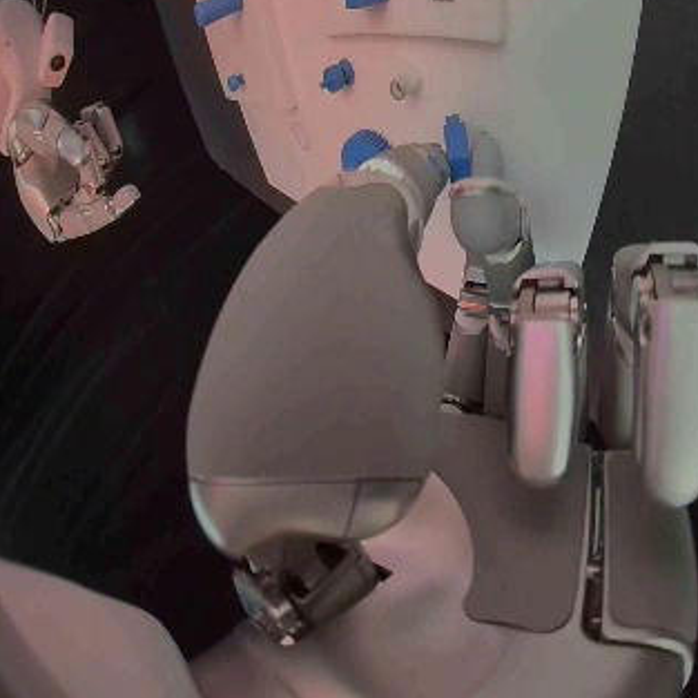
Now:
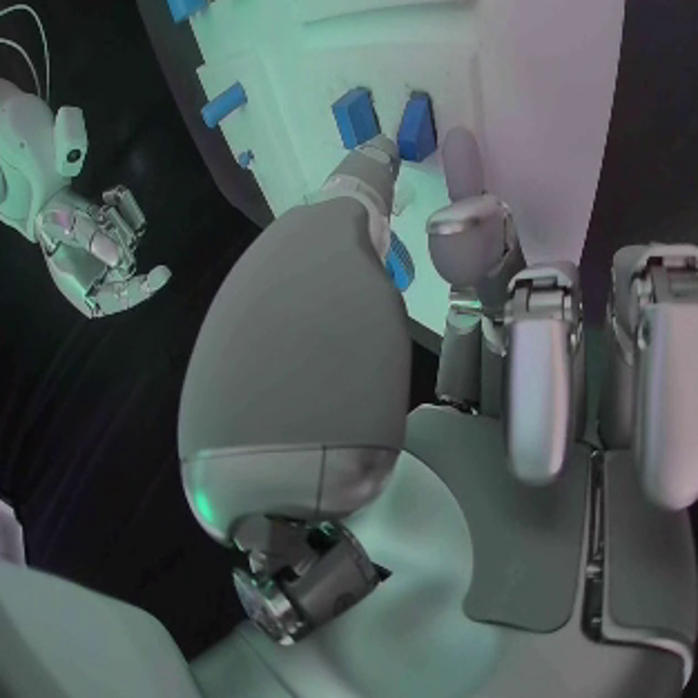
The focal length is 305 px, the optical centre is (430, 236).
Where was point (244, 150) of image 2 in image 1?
[233, 73]
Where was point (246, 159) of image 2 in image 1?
[234, 85]
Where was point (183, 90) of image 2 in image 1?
[180, 30]
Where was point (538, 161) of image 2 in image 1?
[572, 2]
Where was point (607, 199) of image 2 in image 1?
[651, 49]
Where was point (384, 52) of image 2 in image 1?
out of view
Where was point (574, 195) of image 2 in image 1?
[613, 42]
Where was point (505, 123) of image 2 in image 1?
out of view
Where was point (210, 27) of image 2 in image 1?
out of view
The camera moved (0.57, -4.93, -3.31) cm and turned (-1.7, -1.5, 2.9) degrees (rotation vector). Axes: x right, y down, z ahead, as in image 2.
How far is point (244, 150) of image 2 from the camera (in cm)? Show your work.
Same point in image 1: (233, 73)
Lens distortion: too large to triangulate
Depth by eye ≈ 28.0 cm
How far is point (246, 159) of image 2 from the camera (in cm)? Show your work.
Same point in image 1: (234, 85)
Lens distortion: too large to triangulate
Depth by eye ≈ 27.3 cm
